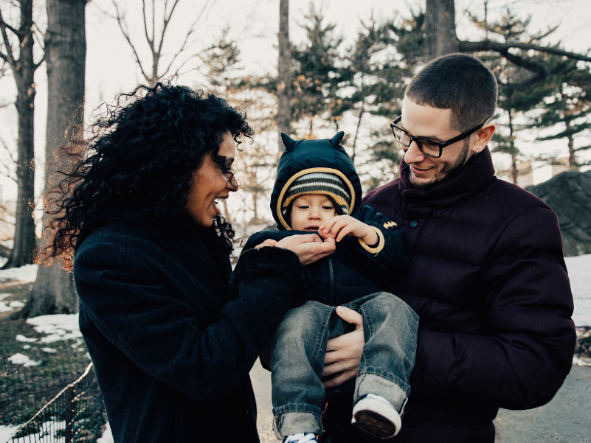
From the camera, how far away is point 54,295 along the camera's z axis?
24.4 feet

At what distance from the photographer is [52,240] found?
1838 millimetres

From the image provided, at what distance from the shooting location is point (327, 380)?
62.9 inches

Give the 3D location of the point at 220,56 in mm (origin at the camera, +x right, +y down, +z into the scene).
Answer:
(-2395, -5323, 13655)

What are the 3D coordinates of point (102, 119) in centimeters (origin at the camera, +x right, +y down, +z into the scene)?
(-80, -42, 176)

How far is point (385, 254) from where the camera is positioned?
168 centimetres

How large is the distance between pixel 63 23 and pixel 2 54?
288 centimetres

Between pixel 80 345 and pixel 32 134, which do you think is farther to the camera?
pixel 32 134

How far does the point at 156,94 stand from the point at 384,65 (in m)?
15.8

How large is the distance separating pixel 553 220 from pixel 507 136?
70.1ft

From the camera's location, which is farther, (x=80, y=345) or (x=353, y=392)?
(x=80, y=345)

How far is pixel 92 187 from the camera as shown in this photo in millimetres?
1576

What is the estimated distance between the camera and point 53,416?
11.2ft

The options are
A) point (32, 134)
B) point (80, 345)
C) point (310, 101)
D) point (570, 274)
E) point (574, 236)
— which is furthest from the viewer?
point (310, 101)

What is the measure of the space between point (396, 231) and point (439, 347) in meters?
0.52

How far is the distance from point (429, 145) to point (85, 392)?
3.56 m

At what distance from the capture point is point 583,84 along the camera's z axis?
14574 mm

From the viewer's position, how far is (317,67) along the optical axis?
1872 cm

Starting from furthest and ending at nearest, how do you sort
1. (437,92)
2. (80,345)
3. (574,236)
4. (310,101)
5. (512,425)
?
(310,101) → (574,236) → (80,345) → (512,425) → (437,92)

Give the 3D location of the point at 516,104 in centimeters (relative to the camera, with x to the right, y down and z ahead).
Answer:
(1010, -535, 1901)

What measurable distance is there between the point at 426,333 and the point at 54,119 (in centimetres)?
743

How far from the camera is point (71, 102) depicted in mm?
7126

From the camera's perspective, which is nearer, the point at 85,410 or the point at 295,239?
the point at 295,239
